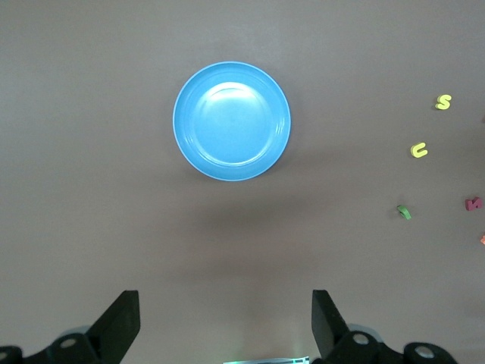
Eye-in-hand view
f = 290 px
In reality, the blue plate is 197 mm wide.
